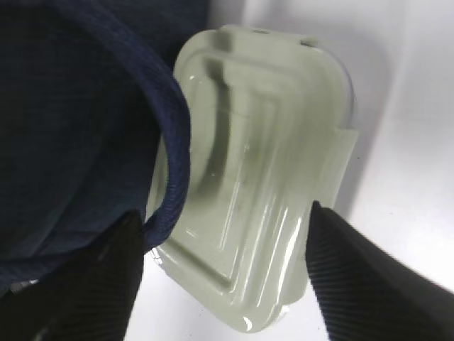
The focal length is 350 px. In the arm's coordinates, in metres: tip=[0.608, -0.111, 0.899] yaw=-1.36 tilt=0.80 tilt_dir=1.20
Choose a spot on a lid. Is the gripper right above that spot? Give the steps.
Lid: pixel (262, 184)
Where the gripper would land: (293, 211)
Error right in the picture: about -0.015 m
Error up in the picture: about 0.011 m
Picture right, in the arm's axes = (cos(yaw), sin(yaw)) = (cos(-1.36), sin(-1.36)) = (0.209, -0.978)
Picture up, in the arm's axes = (-sin(yaw), cos(yaw)) = (0.978, 0.209)
Move = error right * picture right + error up * picture up = -0.015 * (0.209, -0.978) + 0.011 * (0.978, 0.209) = (0.008, 0.017) m
Goal = tip + move = (0.608, -0.111) + (0.008, 0.017) = (0.616, -0.094) m
Length of the move = sqrt(0.008^2 + 0.017^2) = 0.019 m
Lined up (within 0.02 m)? 0.019 < 0.02, so yes
